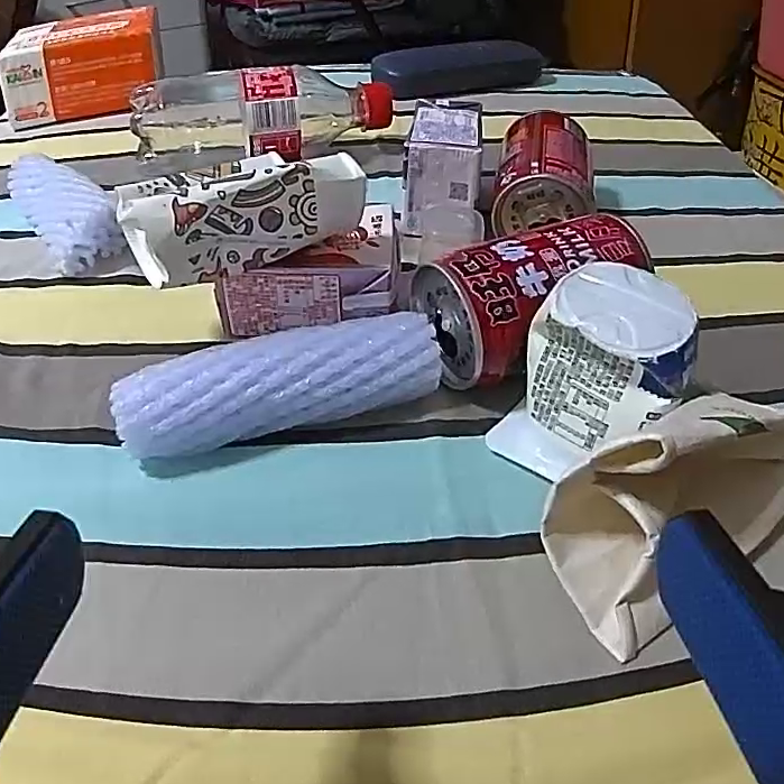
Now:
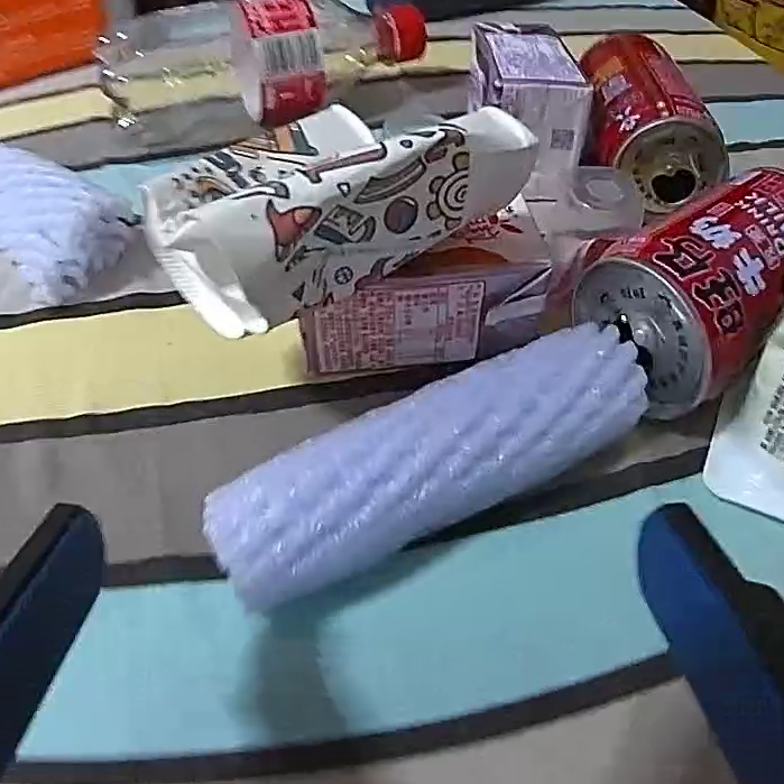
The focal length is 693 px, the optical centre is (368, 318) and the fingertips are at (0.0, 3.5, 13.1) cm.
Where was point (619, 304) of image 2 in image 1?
[437, 301]
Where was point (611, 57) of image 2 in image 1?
[521, 129]
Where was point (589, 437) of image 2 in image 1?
[384, 386]
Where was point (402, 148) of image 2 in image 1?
[266, 176]
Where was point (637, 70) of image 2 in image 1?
[533, 139]
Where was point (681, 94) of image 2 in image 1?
[560, 158]
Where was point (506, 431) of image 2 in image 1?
[313, 366]
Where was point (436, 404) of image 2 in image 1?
[269, 344]
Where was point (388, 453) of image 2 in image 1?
[228, 366]
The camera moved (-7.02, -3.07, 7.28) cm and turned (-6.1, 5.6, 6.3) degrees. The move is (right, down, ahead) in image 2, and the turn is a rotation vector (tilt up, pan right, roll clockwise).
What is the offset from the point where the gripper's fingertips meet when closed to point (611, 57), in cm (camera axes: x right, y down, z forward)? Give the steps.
Match in image 1: (521, 129)
Lens distortion: too large to triangulate
Depth ≈ 26.8 cm
Right of the camera ≈ 10.4 cm
Down from the camera ≈ -11.1 cm
Offset = (right, down, depth) − fingertips = (10.4, -11.1, 26.8) − (0.0, 3.5, 13.1) = (10.4, -14.6, 13.7) cm
Would the fingertips close on that exact spot? no
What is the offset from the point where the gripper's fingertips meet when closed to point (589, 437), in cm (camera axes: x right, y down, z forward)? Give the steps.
Match in image 1: (384, 386)
Lens distortion: small
Corrected for the turn = (384, 386) rotated by (6.1, -5.6, -6.3) degrees = (320, 314)
Shift in x = 320 − 589 = -269 px
Pixels from centre = 320 − 368 = -48 px
Depth = (focal length × move right − pixels from centre × move ahead) / shift = (693 × (-7.02) − (-48) × 7.28) / (-269) = (-4864.86 − (-349.44)) / (-269) = -4515.42 / (-269) = 16.8 cm
Right of the camera ≈ 5.6 cm
Down from the camera ≈ 3.0 cm
Offset = (right, down, depth) − fingertips = (5.6, 3.0, 16.8) − (0.0, 3.5, 13.1) = (5.6, -0.5, 3.7) cm
Would the fingertips close on that exact spot? no
